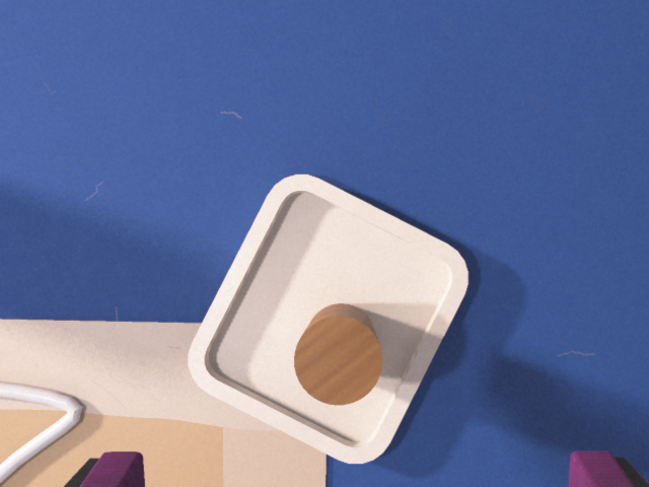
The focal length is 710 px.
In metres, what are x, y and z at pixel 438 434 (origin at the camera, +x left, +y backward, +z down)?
(-0.053, -0.325, 0.088)

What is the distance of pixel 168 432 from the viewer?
0.328 meters

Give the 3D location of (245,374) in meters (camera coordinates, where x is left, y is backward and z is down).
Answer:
(0.036, -0.324, 0.060)

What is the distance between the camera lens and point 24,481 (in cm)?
33.0

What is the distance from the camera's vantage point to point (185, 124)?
1.092ft

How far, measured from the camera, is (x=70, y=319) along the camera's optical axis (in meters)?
0.333

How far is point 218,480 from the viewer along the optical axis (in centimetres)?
32.7

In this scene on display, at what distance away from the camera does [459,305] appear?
326 mm

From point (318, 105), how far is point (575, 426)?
191mm

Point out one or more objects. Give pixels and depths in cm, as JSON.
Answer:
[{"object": "tray", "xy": [312, 272], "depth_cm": 32.4}, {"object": "cylinder", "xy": [339, 355], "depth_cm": 25.1}]

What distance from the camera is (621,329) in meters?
0.323

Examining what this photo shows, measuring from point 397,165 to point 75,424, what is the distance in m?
0.189

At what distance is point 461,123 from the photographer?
0.328m

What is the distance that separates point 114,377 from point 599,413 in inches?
8.83

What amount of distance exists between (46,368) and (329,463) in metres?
0.137
